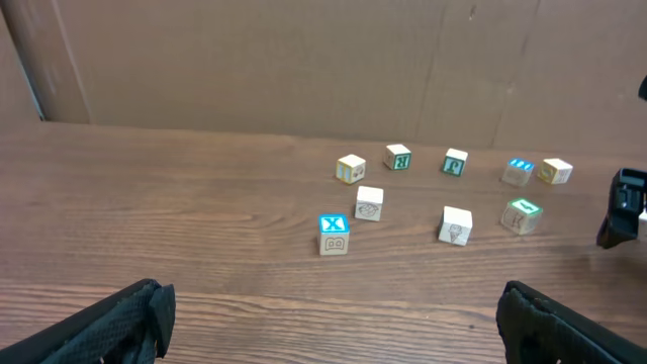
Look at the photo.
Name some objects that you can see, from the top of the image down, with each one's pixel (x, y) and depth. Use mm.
wooden alphabet block: [396, 157]; 505 mm
wooden alphabet block: [454, 163]; 508 mm
wooden alphabet block: [351, 168]; 461 mm
wooden alphabet block: [553, 171]; 498 mm
wooden alphabet block: [518, 172]; 490 mm
wooden alphabet block: [369, 202]; 390 mm
wooden alphabet block: [522, 216]; 387 mm
wooden alphabet block: [456, 223]; 361 mm
wooden alphabet block: [334, 237]; 335 mm

